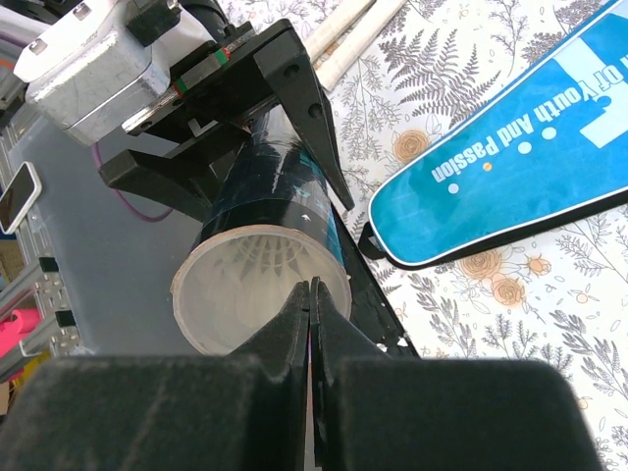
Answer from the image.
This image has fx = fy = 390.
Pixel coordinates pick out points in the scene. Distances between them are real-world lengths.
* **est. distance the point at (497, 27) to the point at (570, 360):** 351 millimetres
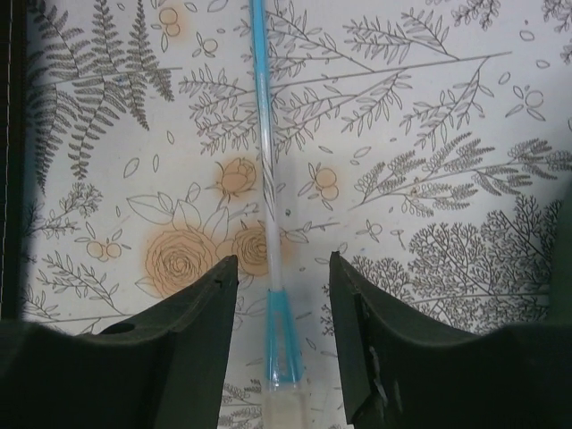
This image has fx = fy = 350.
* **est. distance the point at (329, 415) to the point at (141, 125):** 188 millimetres
